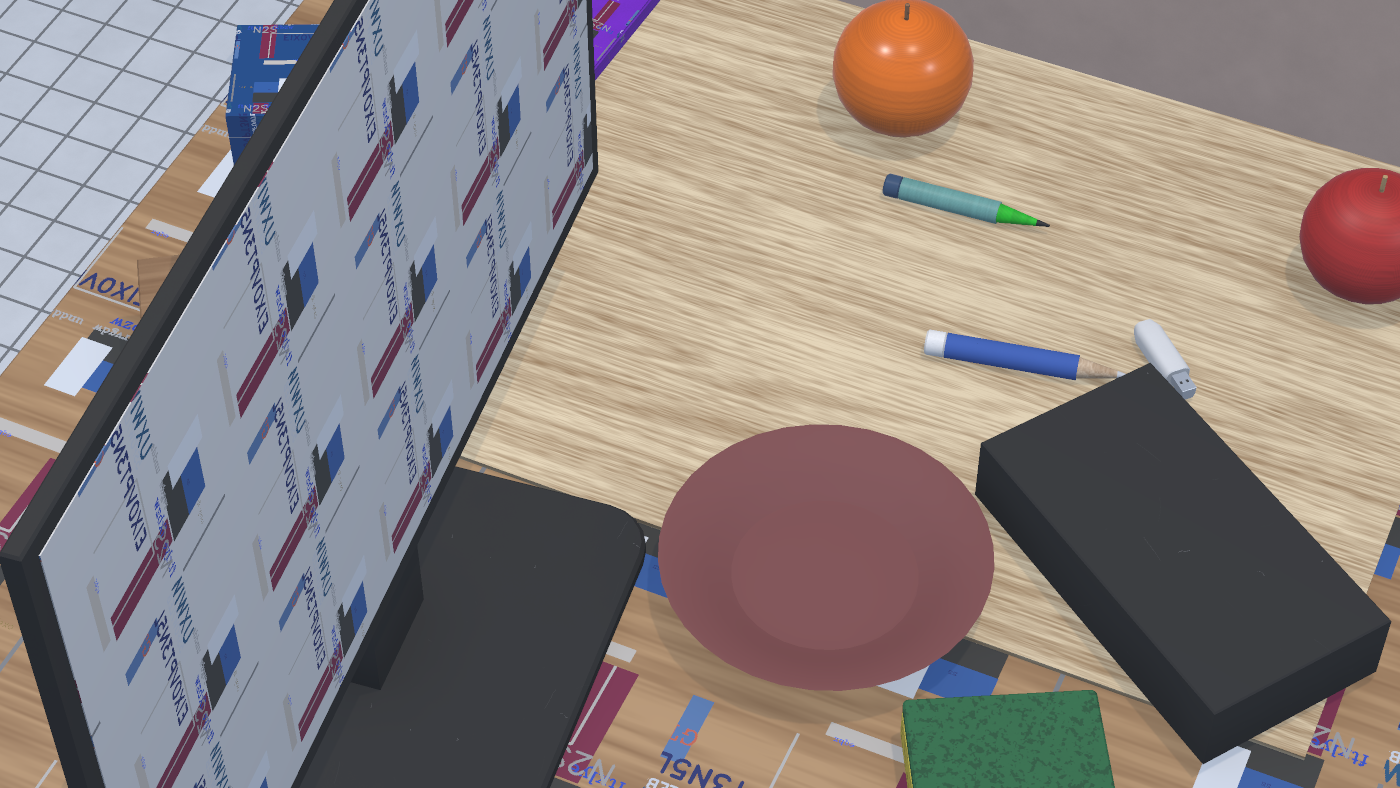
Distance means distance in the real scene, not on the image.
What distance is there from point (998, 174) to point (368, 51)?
1.828ft

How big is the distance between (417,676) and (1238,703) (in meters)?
0.375

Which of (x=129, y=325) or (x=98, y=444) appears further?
(x=129, y=325)

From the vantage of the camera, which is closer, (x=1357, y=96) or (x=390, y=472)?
(x=390, y=472)

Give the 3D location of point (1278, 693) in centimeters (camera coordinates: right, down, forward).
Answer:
(26.2, 13.5, 129.5)

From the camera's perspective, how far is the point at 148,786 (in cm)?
103.3

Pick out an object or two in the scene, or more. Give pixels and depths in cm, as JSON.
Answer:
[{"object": "plug", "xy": [1164, 356], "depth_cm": 145.1}]

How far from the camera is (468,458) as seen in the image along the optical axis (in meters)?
1.423

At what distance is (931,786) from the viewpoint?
1270mm

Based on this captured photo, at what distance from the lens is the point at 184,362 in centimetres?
97.2

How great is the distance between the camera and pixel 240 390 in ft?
3.378

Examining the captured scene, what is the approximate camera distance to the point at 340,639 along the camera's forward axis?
1213 mm

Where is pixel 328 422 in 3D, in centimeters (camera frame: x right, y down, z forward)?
(-14.7, 1.1, 113.2)

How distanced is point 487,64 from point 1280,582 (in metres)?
0.436

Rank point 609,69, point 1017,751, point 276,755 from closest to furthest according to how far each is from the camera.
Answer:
point 276,755 → point 1017,751 → point 609,69

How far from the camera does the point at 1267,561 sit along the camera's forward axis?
132.9 centimetres

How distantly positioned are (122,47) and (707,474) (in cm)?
157.1

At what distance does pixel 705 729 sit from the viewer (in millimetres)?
1320
